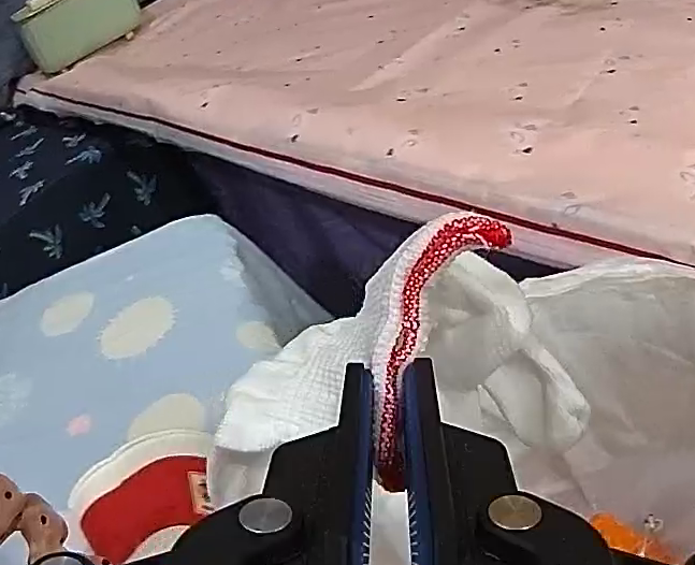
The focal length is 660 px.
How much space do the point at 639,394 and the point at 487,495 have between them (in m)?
0.351

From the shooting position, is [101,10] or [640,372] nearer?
[640,372]

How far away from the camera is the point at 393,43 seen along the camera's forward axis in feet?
2.107

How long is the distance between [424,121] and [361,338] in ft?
1.177

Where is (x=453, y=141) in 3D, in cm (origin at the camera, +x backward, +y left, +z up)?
(-45.2, -7.4, 9.8)

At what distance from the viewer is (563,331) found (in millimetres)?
375

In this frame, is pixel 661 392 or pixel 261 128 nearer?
pixel 661 392

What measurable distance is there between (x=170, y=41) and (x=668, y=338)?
801mm

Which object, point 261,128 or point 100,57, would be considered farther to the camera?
point 100,57

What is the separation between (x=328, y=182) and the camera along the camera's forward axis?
1.663 ft

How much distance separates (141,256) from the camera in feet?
1.777

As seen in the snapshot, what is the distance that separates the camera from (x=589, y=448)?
1.404 ft

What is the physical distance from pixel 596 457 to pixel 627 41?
35.5 centimetres

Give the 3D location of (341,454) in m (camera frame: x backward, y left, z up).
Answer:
(-0.097, 0.001, -0.026)

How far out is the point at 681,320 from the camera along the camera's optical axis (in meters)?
0.343

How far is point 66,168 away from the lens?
0.823 m

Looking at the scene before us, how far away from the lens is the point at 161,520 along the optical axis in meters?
0.286

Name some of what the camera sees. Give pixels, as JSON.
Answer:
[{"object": "orange scrap", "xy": [622, 535]}]
